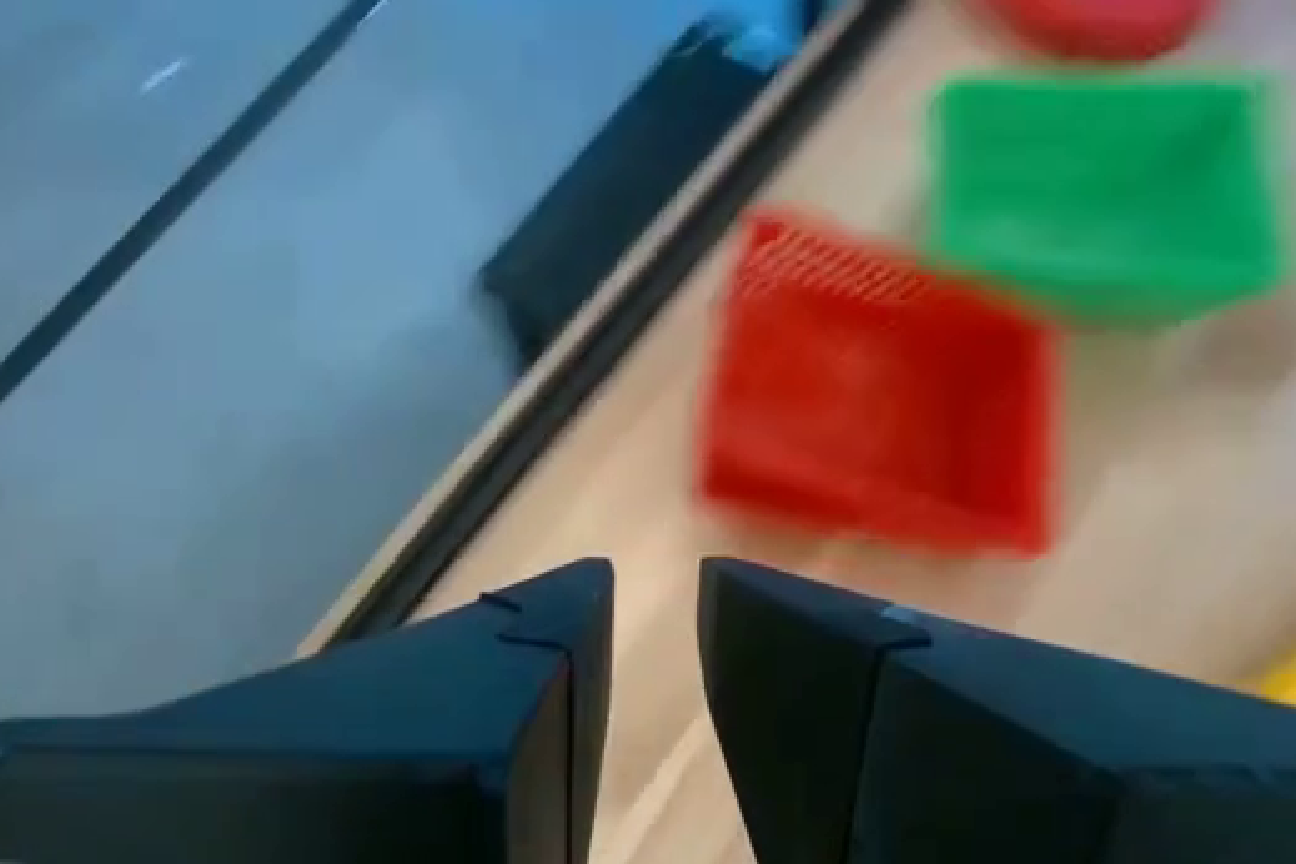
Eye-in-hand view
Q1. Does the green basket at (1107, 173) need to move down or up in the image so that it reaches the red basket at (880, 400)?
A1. down

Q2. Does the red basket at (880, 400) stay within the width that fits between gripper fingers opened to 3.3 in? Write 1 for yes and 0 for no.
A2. 0

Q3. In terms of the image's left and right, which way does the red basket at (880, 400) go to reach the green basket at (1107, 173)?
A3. right

